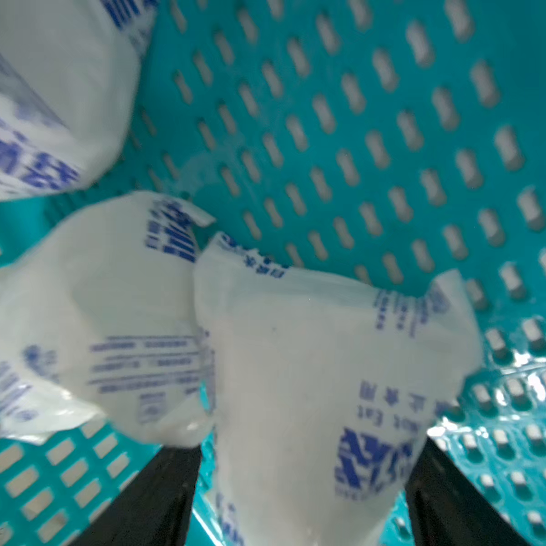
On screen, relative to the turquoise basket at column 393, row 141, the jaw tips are lower.
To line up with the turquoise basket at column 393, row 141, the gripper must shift right.
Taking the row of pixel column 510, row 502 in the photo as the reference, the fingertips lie above it.
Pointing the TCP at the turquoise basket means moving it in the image up.
